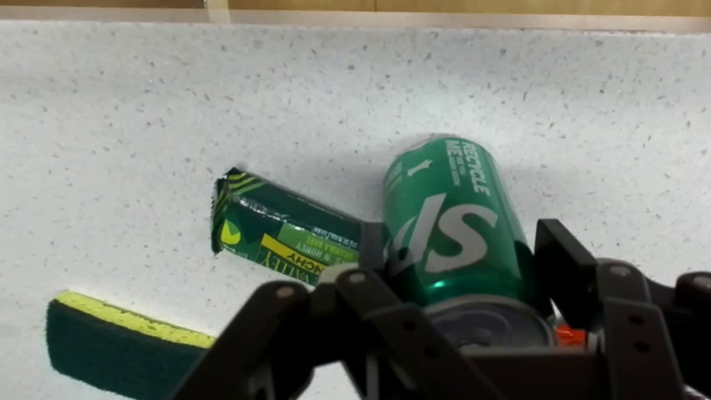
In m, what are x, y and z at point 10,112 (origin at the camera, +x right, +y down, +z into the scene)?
(-0.178, -0.045, 0.248)

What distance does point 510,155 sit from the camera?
0.221 m

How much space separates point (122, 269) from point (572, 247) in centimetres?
26.5

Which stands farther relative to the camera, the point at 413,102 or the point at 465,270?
the point at 413,102

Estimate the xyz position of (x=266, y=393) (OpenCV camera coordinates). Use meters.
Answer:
(-0.018, 0.040, 0.096)

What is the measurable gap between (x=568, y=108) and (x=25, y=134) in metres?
0.274

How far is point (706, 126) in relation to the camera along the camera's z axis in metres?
0.200

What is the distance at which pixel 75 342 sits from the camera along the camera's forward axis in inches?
12.28

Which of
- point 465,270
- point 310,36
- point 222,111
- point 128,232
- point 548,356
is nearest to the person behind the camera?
point 548,356

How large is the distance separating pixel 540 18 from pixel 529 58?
0.076 feet

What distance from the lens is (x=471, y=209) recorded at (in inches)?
6.56

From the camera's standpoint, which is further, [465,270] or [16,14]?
[16,14]

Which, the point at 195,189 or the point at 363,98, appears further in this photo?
the point at 195,189

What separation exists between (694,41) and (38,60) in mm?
294

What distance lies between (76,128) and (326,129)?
132 mm

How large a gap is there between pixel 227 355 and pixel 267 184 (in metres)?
0.153

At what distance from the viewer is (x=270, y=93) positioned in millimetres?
221

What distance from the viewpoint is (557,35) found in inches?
7.48

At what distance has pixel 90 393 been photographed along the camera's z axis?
37.5 centimetres

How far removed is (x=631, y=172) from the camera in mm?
217

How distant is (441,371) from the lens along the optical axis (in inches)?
3.24

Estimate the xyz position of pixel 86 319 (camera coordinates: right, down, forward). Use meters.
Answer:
(-0.170, 0.076, 0.302)

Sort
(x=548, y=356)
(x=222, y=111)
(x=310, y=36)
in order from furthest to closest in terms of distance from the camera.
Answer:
(x=222, y=111)
(x=310, y=36)
(x=548, y=356)
